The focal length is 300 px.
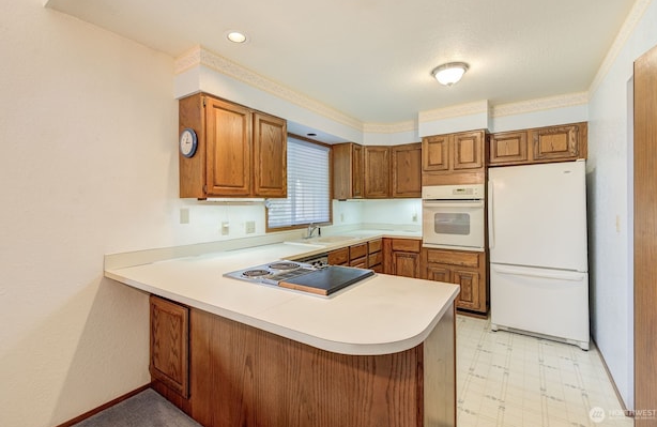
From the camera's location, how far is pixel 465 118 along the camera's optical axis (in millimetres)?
3307

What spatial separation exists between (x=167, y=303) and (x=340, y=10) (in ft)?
6.48

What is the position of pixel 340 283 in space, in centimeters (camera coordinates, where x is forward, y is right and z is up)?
(148, 6, -34)

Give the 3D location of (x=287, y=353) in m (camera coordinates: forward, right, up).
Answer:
(1.30, -0.18, -0.60)

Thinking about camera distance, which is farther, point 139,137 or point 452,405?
point 139,137

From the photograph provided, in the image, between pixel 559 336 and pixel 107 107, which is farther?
pixel 559 336

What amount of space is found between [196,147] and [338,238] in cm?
194

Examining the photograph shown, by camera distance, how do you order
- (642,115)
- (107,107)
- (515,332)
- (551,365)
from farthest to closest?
(515,332), (551,365), (107,107), (642,115)

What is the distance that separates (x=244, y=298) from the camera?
1.34m

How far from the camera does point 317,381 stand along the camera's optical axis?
1.22m

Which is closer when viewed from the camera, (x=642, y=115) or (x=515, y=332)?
(x=642, y=115)

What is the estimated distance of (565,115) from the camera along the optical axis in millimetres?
3058

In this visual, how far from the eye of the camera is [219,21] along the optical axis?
177 centimetres

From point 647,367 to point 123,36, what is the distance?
11.2ft

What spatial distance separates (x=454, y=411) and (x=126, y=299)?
2.06 metres

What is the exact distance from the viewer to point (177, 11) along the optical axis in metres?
1.67

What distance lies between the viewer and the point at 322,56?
2.19 m

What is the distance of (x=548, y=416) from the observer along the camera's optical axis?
72.8 inches

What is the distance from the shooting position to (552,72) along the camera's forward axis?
2.51 metres

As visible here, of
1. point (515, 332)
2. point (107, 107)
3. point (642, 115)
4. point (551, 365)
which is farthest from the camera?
point (515, 332)

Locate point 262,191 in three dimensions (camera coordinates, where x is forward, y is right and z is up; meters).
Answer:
(2.52, -0.56, 0.19)

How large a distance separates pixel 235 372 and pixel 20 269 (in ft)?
4.12

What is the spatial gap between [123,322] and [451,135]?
11.4 ft
